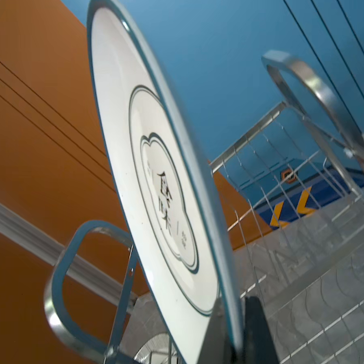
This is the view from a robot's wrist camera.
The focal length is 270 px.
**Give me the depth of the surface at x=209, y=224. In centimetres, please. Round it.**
~7 cm

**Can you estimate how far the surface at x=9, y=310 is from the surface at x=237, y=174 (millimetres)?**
~694 mm

